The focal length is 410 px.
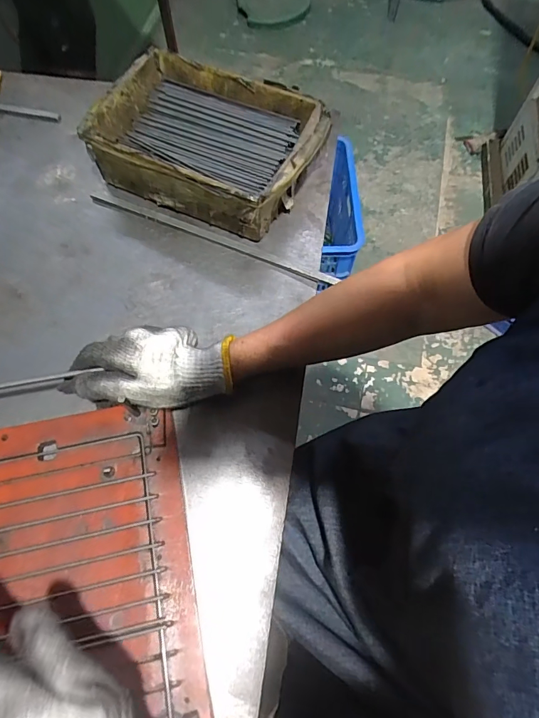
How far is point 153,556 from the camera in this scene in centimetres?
35.2

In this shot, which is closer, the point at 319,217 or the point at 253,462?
the point at 253,462

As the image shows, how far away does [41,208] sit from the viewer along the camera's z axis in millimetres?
512

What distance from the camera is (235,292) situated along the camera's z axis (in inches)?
18.46

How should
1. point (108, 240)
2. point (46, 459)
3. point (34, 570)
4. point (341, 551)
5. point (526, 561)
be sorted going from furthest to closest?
point (108, 240)
point (341, 551)
point (46, 459)
point (34, 570)
point (526, 561)

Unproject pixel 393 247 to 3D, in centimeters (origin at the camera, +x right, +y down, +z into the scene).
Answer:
(40.8, -36.5, 134.9)

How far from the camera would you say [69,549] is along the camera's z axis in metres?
0.351

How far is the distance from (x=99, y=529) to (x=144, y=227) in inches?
13.43

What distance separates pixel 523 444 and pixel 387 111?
5.741 ft

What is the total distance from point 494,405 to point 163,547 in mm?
285

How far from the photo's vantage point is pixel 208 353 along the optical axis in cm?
38.9

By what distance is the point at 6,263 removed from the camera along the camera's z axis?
1.573 feet

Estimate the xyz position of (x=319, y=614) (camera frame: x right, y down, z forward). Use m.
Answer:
(0.058, 0.298, 0.480)

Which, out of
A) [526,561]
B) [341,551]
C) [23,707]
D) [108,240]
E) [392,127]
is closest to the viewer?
[526,561]

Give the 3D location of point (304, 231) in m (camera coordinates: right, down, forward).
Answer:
(0.043, -0.157, 0.507)

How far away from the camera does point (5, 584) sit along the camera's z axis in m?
0.337

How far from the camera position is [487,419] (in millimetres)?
235

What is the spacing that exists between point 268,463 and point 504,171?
144.7cm

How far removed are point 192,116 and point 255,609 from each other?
1.804ft

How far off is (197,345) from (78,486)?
174mm

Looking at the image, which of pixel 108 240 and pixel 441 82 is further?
pixel 441 82

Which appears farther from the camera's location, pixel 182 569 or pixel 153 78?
pixel 153 78

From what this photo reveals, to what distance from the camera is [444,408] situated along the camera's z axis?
0.898 ft
